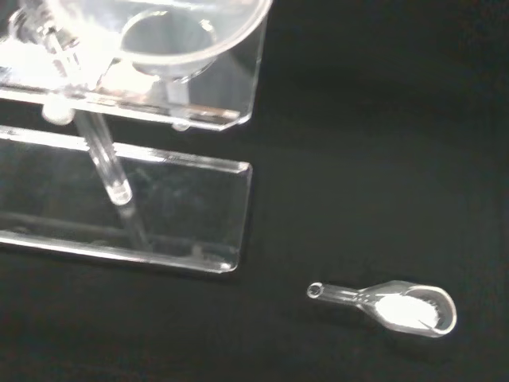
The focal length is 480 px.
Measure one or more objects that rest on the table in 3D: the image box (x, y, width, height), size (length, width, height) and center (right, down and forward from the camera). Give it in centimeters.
1. glass weighing funnel: [307, 281, 150, 56]; [10.7, 3.4, 1.6]; [9.4, 8.4, 36.2] cm

